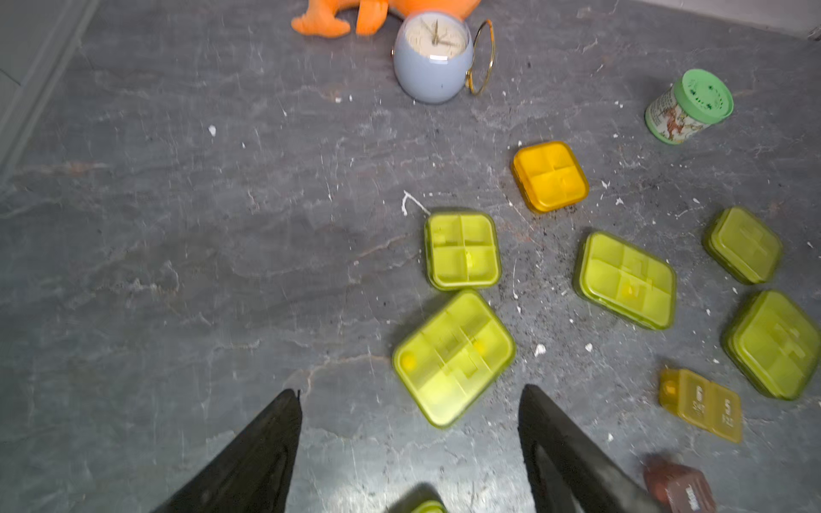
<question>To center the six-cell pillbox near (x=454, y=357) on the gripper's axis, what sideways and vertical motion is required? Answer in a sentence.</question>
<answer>Move the gripper 3.6 cm to the right and 9.2 cm down.</answer>
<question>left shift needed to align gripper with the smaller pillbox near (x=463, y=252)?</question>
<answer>no</answer>
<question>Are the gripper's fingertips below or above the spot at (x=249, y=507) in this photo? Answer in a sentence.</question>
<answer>In the photo, the gripper's fingertips are above the spot at (x=249, y=507).</answer>
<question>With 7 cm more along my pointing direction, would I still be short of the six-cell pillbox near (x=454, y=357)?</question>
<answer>yes</answer>
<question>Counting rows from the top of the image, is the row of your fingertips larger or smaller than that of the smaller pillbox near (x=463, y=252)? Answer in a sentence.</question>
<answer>The row number is larger for the fingertips.</answer>
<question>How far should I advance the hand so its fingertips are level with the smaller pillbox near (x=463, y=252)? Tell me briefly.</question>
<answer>It's 16.9 cm.</answer>
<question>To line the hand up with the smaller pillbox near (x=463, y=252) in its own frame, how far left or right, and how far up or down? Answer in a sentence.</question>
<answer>The gripper should go 4.9 cm to the right and 3.5 cm down.</answer>
